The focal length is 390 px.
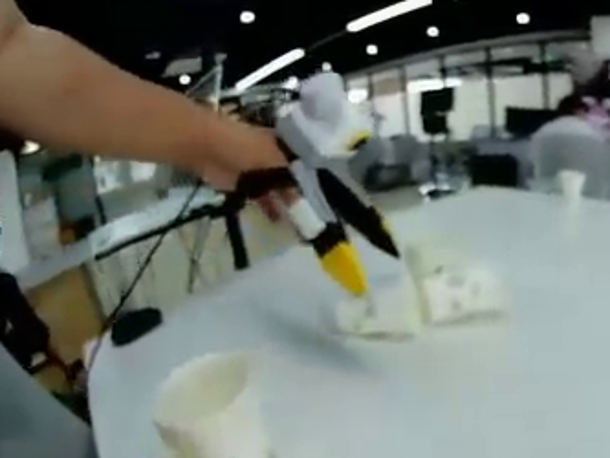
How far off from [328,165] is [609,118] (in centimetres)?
294.6

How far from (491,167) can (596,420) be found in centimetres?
452.9

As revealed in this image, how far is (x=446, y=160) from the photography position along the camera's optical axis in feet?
16.282

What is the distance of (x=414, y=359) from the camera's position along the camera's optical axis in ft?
1.156

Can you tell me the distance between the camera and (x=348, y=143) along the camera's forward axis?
13.78 inches

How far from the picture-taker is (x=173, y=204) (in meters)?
0.803

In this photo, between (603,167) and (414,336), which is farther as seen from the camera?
(603,167)

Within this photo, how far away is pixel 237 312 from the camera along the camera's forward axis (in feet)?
1.884

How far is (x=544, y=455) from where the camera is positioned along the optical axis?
0.193 m

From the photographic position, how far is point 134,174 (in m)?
5.339

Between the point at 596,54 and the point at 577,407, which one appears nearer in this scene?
the point at 577,407

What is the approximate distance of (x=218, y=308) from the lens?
604mm

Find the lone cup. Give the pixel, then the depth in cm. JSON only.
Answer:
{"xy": [220, 433], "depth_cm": 19.3}

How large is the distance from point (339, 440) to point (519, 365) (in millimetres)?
180

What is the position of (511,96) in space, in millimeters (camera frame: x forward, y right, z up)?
(4607, 2674, 1959)

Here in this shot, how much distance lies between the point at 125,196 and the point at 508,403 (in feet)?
19.128

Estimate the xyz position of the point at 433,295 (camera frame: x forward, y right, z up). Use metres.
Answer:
(0.392, 0.136, -0.071)

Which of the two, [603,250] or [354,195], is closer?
[354,195]
